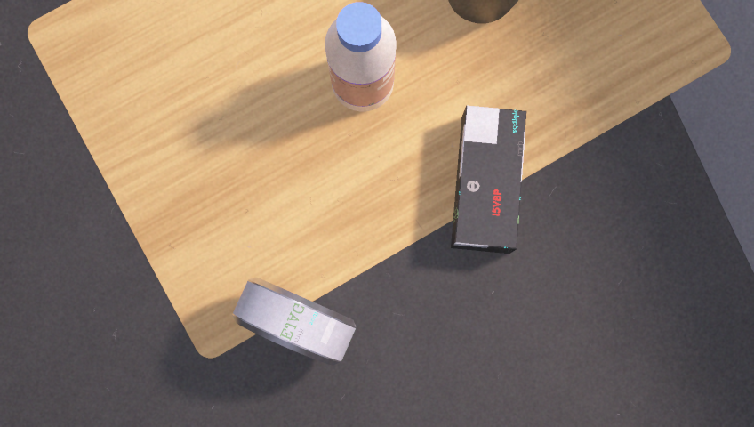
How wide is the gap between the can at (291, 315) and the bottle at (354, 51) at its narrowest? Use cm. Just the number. 15.2
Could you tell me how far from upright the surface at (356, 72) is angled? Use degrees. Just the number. 26
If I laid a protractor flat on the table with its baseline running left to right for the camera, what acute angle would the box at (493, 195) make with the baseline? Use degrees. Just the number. 84
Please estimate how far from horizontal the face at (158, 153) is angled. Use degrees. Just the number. 0
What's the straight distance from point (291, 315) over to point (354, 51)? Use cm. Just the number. 18.1
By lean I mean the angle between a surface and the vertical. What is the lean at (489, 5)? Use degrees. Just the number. 6
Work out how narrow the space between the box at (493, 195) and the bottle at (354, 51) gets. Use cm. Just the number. 5.9
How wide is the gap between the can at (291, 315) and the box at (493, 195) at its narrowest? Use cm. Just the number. 9.3
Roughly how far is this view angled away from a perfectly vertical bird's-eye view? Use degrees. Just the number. 8
